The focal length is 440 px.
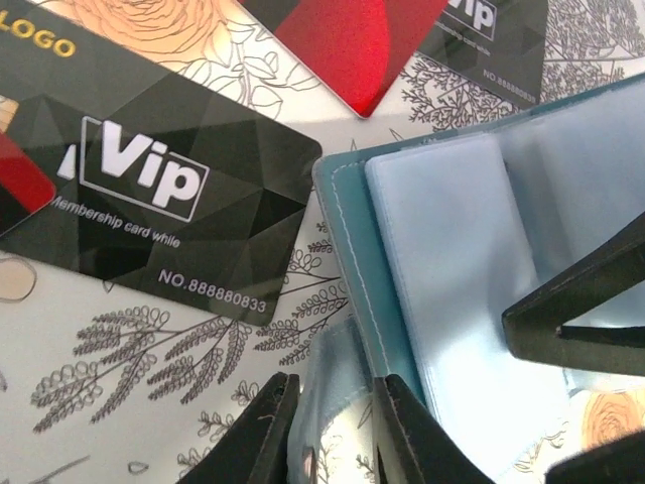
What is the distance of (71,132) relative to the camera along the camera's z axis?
0.098 m

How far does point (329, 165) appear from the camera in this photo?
0.337 feet

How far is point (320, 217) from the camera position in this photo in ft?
0.404

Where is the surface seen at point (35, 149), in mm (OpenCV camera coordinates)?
(-62, -20, 95)

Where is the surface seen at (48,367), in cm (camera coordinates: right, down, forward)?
(-5.8, 2.7, 9.3)

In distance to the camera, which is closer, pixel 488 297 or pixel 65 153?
pixel 65 153

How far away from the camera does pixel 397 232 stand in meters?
0.106

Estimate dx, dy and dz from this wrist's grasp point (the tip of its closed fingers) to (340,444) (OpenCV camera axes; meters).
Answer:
(0.001, 0.021, 0.024)

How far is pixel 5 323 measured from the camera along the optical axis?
0.296ft

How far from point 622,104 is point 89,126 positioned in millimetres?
152

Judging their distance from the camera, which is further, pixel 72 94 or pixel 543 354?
pixel 543 354

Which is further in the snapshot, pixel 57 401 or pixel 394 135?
pixel 394 135

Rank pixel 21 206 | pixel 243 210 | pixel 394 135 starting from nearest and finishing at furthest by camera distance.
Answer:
pixel 21 206
pixel 243 210
pixel 394 135

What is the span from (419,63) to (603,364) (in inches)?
4.25

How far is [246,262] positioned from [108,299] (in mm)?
33

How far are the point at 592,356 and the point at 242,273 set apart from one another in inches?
3.93

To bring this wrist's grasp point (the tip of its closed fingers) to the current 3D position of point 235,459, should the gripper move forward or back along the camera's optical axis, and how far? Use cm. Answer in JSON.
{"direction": "back", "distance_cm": 3.6}

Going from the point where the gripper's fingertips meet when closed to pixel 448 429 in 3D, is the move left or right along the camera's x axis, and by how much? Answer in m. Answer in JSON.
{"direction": "right", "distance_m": 0.029}

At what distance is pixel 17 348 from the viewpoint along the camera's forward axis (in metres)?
0.091

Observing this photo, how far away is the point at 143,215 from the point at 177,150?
18 mm

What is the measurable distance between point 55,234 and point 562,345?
0.434 ft

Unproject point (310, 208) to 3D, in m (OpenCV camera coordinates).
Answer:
(-0.003, -0.009, 0.122)

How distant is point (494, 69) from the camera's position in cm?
15.9

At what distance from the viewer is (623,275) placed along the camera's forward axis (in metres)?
0.110

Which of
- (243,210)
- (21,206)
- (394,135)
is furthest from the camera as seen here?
(394,135)

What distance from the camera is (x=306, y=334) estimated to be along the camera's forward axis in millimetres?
118

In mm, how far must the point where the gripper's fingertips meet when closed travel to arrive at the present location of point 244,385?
27
